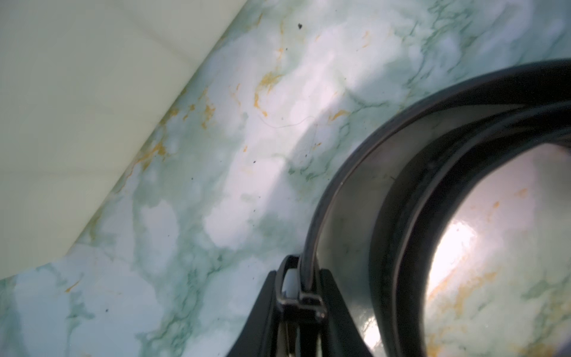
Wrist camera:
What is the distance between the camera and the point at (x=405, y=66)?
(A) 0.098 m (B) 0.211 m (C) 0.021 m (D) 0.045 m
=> A
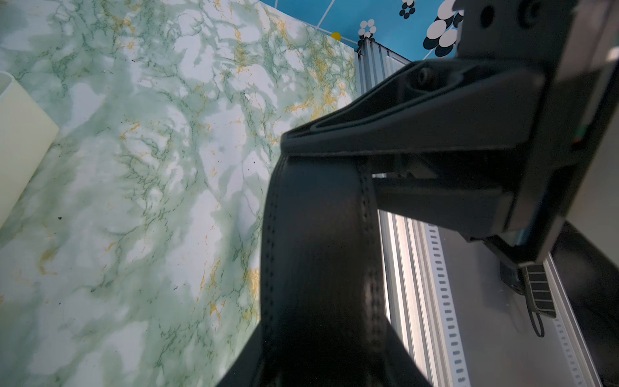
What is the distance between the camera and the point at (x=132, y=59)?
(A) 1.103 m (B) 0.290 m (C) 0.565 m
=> B
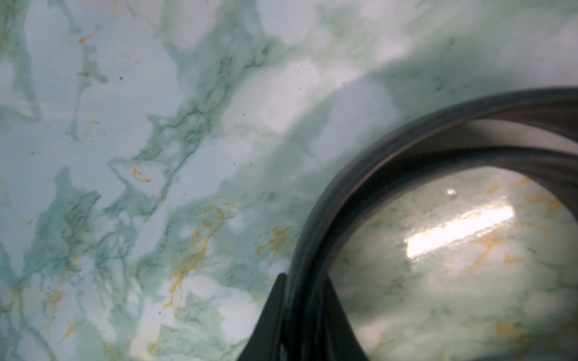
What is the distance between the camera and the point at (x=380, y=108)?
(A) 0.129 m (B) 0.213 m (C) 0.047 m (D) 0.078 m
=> D
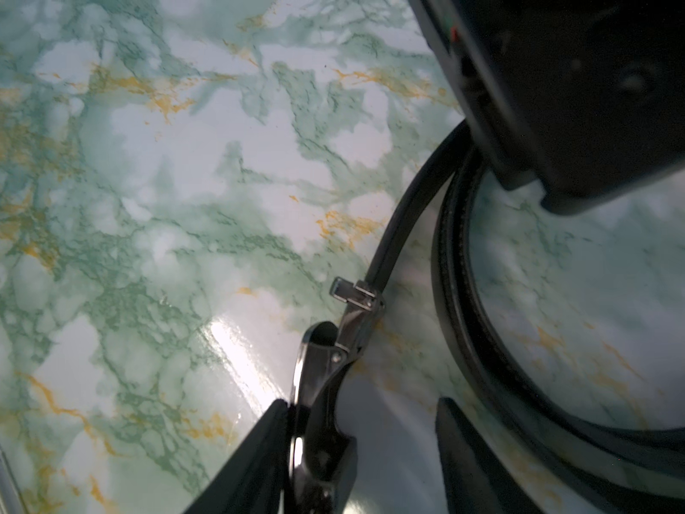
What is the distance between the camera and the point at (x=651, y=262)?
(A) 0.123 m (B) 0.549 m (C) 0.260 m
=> A
